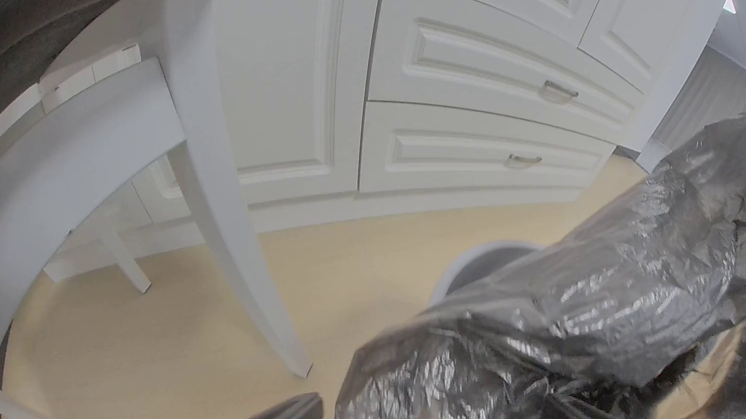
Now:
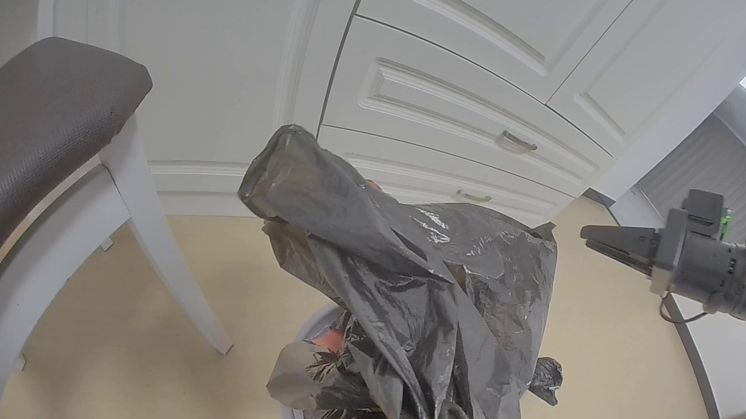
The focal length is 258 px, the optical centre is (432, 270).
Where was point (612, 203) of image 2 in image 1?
[637, 155]
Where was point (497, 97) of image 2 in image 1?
[535, 46]
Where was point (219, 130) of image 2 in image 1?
[255, 127]
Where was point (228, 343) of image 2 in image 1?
[308, 363]
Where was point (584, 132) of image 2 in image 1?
[615, 71]
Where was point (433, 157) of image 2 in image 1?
[482, 121]
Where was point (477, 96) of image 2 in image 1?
[517, 47]
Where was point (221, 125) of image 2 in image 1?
[257, 121]
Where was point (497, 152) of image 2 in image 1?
[543, 105]
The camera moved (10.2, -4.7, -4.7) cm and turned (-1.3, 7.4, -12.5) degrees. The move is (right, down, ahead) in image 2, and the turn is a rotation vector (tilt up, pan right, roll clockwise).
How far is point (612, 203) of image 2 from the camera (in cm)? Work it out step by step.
Match in image 1: (637, 155)
Lens distortion: too large to triangulate
Depth by eye ≈ 209.4 cm
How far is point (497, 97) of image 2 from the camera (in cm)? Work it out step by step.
Match in image 1: (535, 46)
Lens distortion: too large to triangulate
Depth by eye ≈ 41.9 cm
